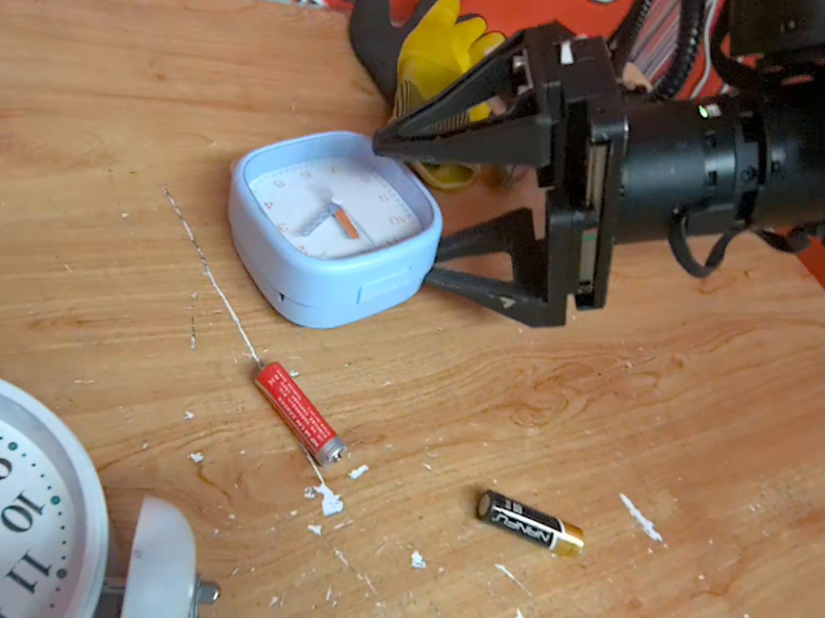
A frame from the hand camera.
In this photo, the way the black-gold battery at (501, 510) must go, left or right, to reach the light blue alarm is left.
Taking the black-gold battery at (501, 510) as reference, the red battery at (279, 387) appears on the left side in the photo.
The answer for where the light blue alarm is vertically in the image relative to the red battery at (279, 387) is up.
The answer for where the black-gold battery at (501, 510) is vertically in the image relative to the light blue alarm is down.
